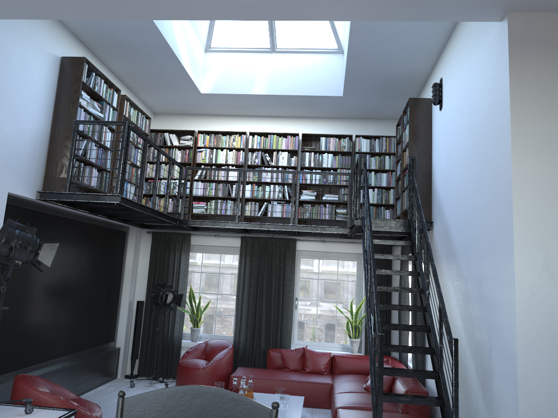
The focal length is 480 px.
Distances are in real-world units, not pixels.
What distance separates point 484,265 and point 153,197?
4142 mm

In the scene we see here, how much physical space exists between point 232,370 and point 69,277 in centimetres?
304

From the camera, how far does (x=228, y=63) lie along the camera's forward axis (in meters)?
7.68

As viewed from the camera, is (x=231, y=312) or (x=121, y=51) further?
(x=231, y=312)

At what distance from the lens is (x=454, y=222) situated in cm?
497

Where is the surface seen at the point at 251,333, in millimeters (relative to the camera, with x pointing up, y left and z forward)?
(-2335, 447, 7835)

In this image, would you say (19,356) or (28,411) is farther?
(19,356)

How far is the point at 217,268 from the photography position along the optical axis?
8.30 meters

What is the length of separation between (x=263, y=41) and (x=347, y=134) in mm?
2147

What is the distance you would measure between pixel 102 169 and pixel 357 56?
3.60 metres

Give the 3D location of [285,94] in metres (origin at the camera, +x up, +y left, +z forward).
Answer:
(1.48, -0.10, 7.50)

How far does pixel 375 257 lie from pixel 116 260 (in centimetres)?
433

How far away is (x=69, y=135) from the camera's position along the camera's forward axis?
549cm

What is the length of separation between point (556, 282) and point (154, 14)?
367cm

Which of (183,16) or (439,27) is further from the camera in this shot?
(439,27)

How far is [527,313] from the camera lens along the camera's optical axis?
10.8 feet

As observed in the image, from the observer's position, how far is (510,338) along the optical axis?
3356 millimetres

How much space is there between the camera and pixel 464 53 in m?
4.83

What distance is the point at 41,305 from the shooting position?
569cm

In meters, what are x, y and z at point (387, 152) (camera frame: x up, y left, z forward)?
(0.61, -1.79, 7.96)

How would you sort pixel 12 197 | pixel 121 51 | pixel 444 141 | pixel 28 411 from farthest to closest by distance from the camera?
pixel 121 51
pixel 444 141
pixel 12 197
pixel 28 411

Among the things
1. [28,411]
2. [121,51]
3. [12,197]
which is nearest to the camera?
[28,411]

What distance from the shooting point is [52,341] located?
19.5ft
